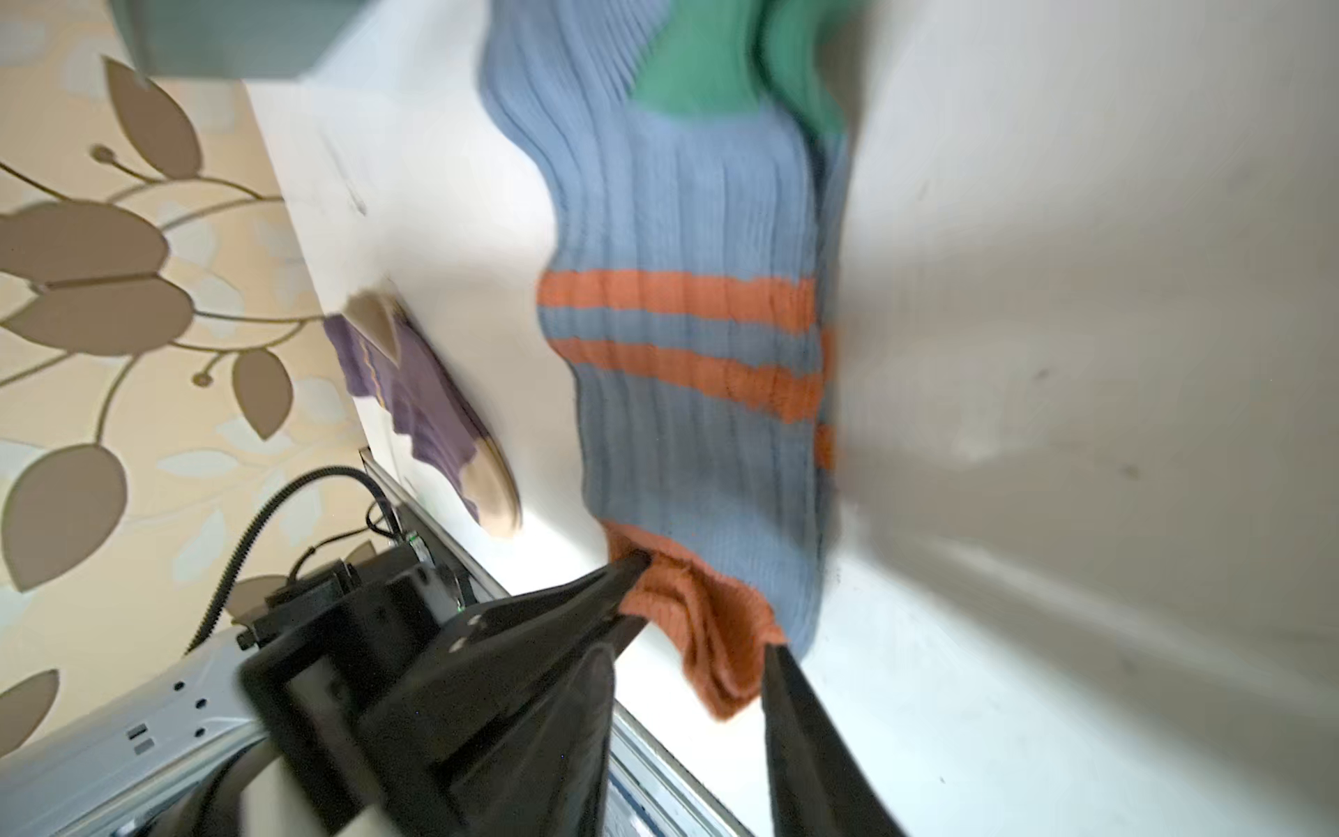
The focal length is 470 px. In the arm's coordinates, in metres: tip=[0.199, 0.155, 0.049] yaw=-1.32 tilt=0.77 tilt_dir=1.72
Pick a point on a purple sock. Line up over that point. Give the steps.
Purple sock: pixel (427, 405)
Where the gripper would land: (783, 573)
Gap right in the image ≈ -0.277 m
Gap up in the image ≈ -0.037 m, ignoring height (the point only appears above the landing spot because of the viewpoint)
Image right, in the arm's axes = (cos(yaw), sin(yaw)) = (cos(-1.32), sin(-1.32)) = (0.248, -0.969)
Image up, in the arm's axes = (-sin(yaw), cos(yaw)) = (0.969, 0.248)
Move = gap right · image right + gap up · image up = -0.277 · (0.248, -0.969) + (-0.037) · (0.969, 0.248) = (-0.105, 0.259) m
Goal = tip + move = (0.199, 0.155) + (-0.105, 0.259) = (0.094, 0.414) m
Length of the move = √((-0.105)² + 0.259²) = 0.279 m
Lined up before the move (within 0.02 m)? 0.279 ≥ 0.02, so no
